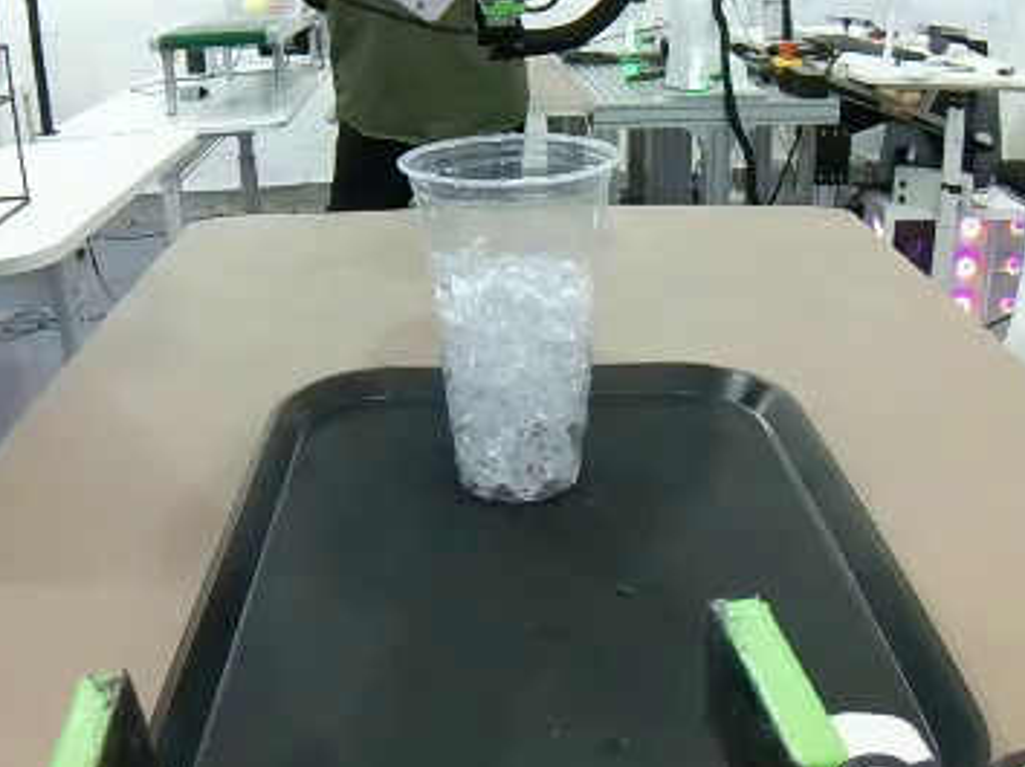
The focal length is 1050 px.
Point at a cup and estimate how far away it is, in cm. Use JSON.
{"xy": [516, 322], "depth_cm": 41.4}
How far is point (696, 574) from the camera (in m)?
0.396
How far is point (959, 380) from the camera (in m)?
0.541
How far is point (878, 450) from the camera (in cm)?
47.7
